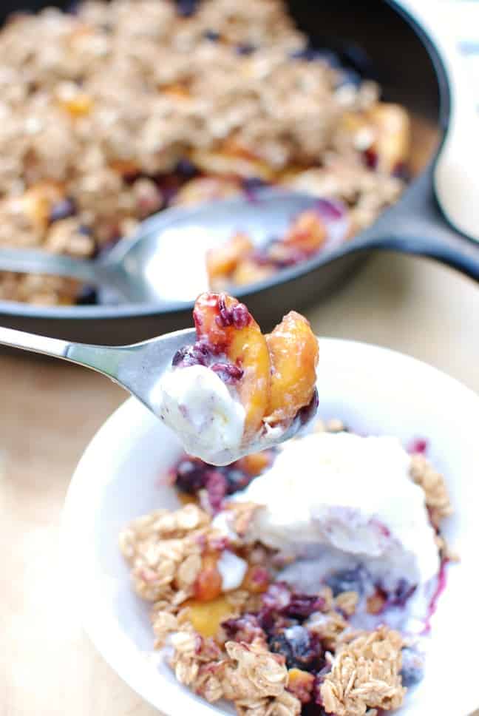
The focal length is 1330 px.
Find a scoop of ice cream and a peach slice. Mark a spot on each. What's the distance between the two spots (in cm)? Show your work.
Scoop of ice cream: pixel (346, 508), depth ≈ 39.8 cm
Peach slice: pixel (239, 350), depth ≈ 36.7 cm
Difference in the image plane ≈ 5.7 cm
Depth difference = 39.8 - 36.7 = 3.1 cm
Distance = √(difference in the image plane² + depth difference²) = √(5.7² + 3.1²) = 6.5 cm
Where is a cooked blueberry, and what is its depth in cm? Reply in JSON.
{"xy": [298, 648], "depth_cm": 39.1}
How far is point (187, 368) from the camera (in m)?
0.366
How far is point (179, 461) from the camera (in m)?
0.431
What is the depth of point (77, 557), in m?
0.394
